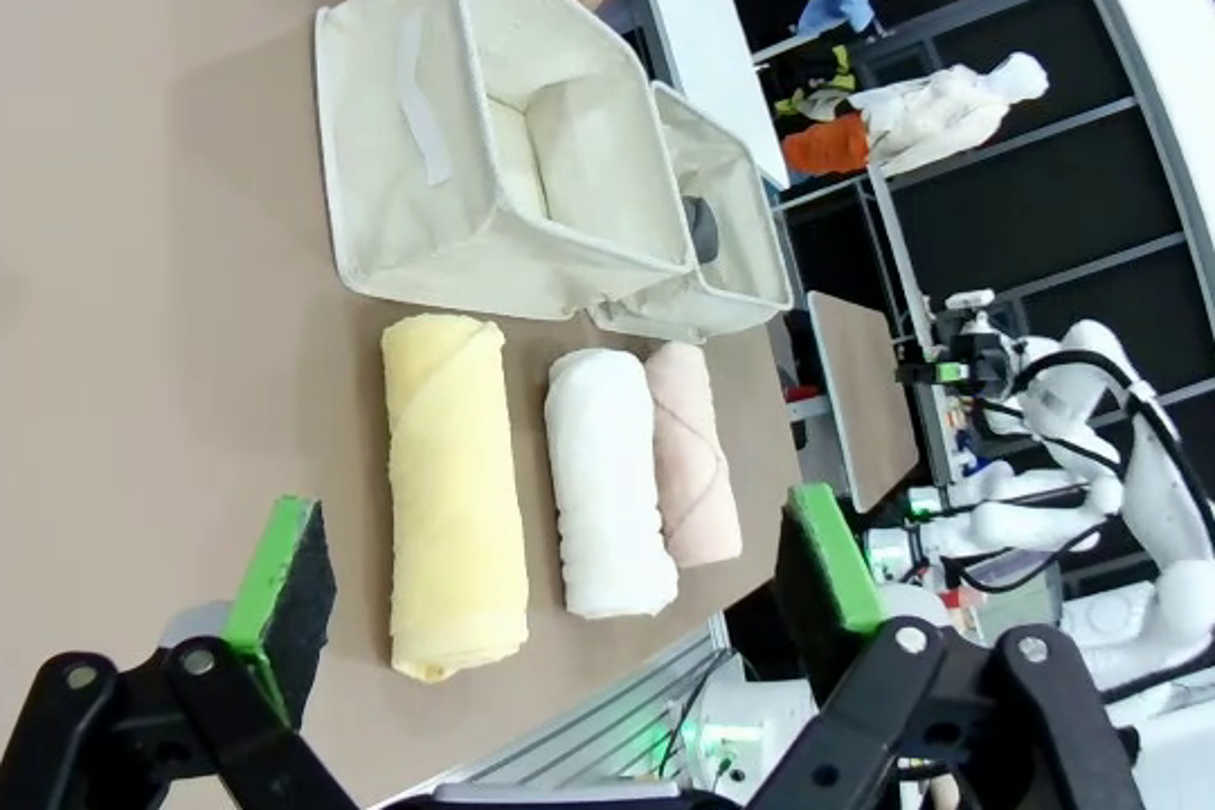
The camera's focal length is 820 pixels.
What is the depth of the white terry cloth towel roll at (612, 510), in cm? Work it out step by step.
True span: about 20.4 cm
Edges: (594, 348), (624, 614)
Span in pixels = sqrt((624 - 594)^2 + (614 - 348)^2) = 268 px
Distance = focal length * true span / span in pixels = 820 * 20.4 / 268 = 62.4 cm
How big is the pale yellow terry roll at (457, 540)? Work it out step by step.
True span: about 20.9 cm
Edges: (451, 315), (461, 668)
Span in pixels = sqrt((461 - 451)^2 + (668 - 315)^2) = 353 px
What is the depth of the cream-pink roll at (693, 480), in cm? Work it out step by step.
True span: about 21.3 cm
Edges: (670, 343), (707, 562)
Span in pixels = sqrt((707 - 670)^2 + (562 - 343)^2) = 222 px
Distance = focal length * true span / span in pixels = 820 * 21.3 / 222 = 78.7 cm
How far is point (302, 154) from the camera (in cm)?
51.4
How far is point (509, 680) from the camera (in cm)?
52.0
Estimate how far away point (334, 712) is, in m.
0.394
